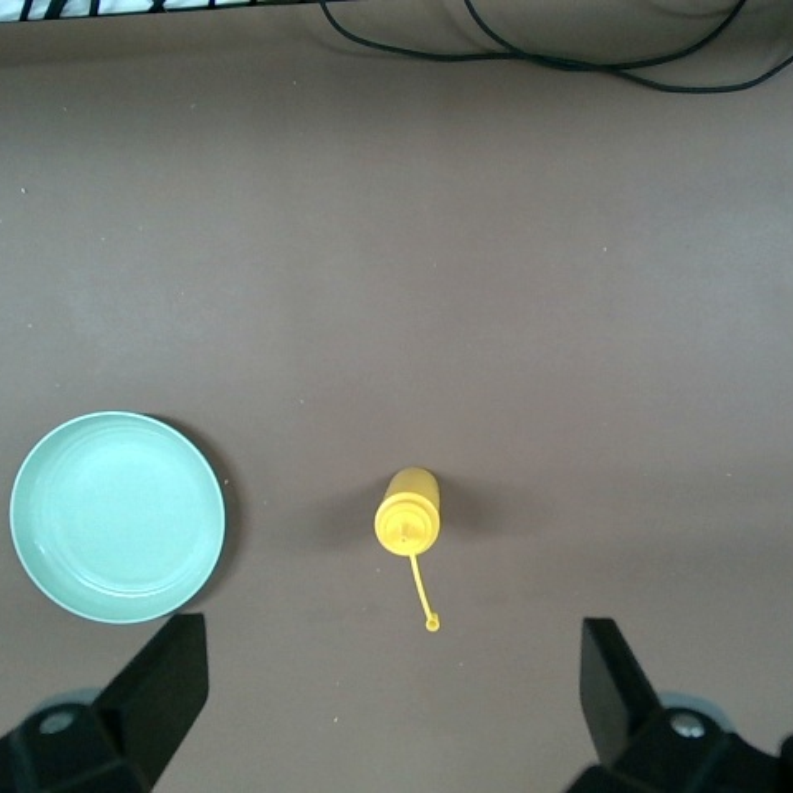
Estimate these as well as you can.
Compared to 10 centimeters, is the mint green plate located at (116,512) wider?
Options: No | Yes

Yes

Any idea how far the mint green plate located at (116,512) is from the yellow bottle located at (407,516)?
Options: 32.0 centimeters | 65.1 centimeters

32.0 centimeters

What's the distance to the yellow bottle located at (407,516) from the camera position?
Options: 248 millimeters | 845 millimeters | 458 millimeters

458 millimeters

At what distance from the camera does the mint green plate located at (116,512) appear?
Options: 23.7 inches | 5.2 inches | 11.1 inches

23.7 inches

